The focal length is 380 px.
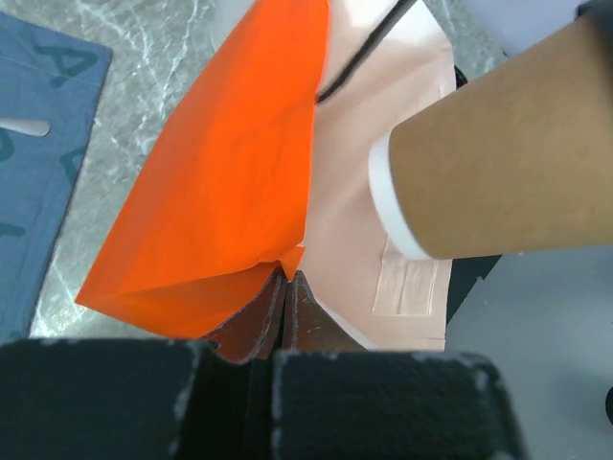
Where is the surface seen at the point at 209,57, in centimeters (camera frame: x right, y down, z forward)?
(-11.8, -21.5, 46.0)

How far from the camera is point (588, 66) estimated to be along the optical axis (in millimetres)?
102

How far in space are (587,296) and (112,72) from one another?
29.51 inches

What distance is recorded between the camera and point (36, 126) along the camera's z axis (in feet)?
1.238

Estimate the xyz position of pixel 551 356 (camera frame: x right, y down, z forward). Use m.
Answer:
(0.362, 0.183, 0.545)

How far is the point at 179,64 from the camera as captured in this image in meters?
0.445

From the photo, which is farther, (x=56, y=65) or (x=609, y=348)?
(x=609, y=348)

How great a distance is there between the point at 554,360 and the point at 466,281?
187mm

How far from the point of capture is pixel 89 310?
1.198 feet

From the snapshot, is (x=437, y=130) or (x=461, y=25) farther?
(x=461, y=25)

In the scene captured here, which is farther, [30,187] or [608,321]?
[608,321]

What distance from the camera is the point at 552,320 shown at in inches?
22.07

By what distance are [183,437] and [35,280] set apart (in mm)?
402

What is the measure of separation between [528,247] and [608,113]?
5.2 centimetres

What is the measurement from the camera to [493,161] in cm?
12.2

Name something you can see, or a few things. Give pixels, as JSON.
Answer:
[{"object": "orange bag", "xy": [221, 192]}]

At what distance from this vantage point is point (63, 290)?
0.360m

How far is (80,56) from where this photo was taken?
0.404m
